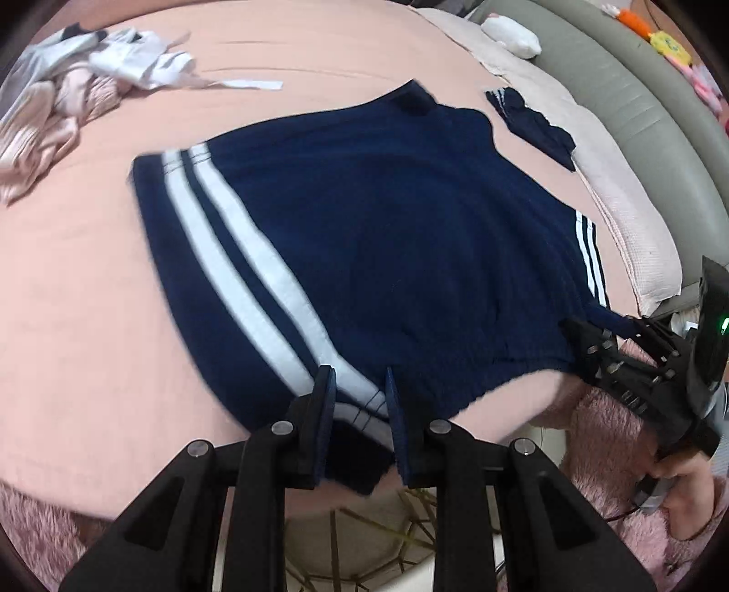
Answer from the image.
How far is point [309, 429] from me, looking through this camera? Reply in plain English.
Its depth is about 76 mm.
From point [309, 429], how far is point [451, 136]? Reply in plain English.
It's about 262 mm.
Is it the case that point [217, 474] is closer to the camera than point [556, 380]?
yep
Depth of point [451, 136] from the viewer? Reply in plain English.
The depth is 220 mm.
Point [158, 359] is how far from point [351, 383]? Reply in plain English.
Estimated: 91 mm.
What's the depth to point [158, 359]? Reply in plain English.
Roughly 103 mm.
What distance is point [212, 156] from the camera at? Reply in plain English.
Somewhere near 144 mm.
